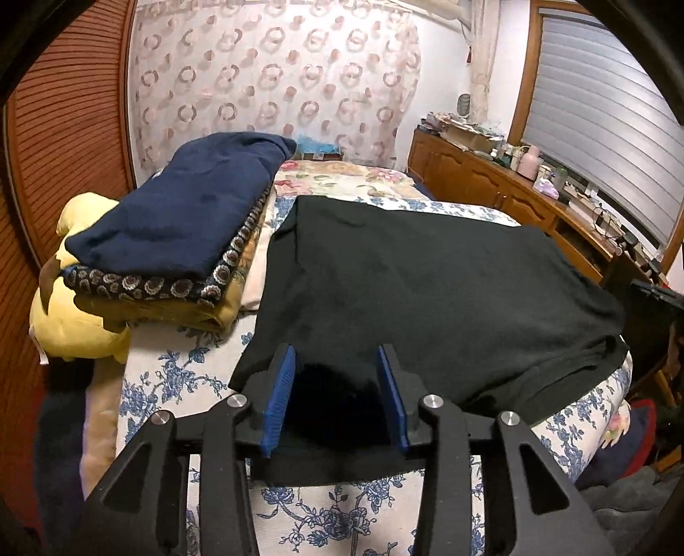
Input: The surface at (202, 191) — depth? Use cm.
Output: 21 cm.
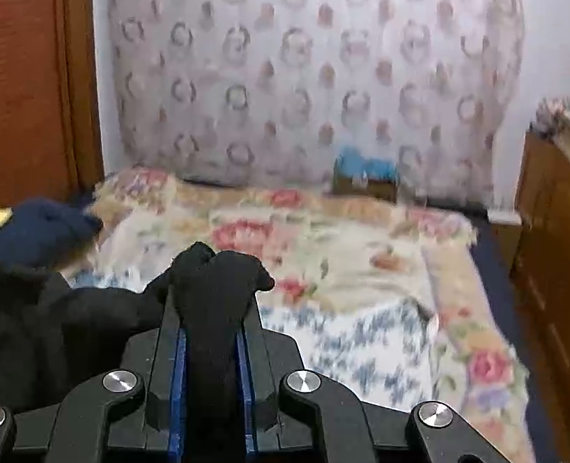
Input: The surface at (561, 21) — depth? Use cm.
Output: 163 cm.
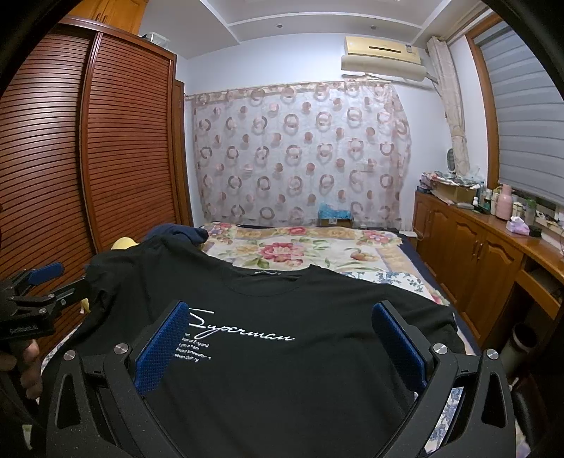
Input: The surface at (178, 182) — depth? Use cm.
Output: 135 cm.
